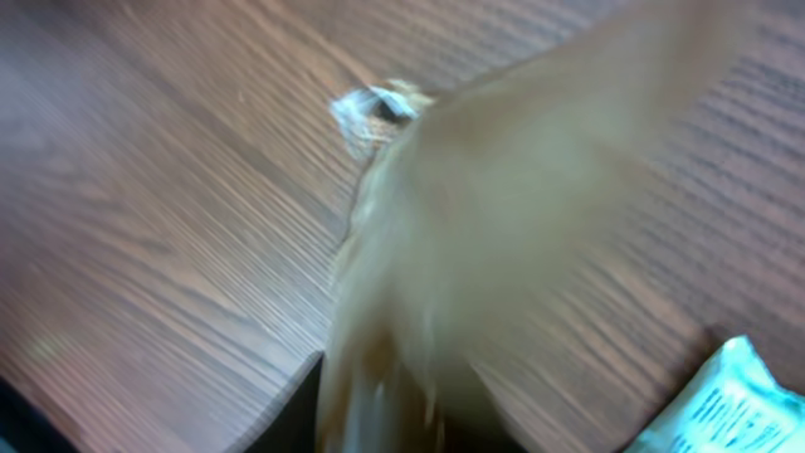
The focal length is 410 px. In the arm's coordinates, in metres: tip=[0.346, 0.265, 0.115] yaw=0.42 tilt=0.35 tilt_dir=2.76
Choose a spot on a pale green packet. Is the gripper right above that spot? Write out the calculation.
Pale green packet: pixel (733, 413)
Spot straight below the gripper: (457, 252)
Error right in the image ≈ 0.116 m
Error up in the image ≈ -0.052 m
Image right, in the arm's axes = (cos(yaw), sin(yaw)) = (cos(0.42), sin(0.42)) = (0.913, 0.408)
Image up, in the arm's axes = (-sin(yaw), cos(yaw)) = (-0.408, 0.913)
Move = error right × image right + error up × image up = 0.116 × (0.913, 0.408) + (-0.052) × (-0.408, 0.913) = (0.127, 0.000) m
Goal = tip + move = (0.346, 0.265) + (0.127, 0.000) = (0.473, 0.265) m
Length of the move = √(0.127² + 0.000²) = 0.127 m
Lined up (within 0.02 m)? 0.127 ≥ 0.02, so no
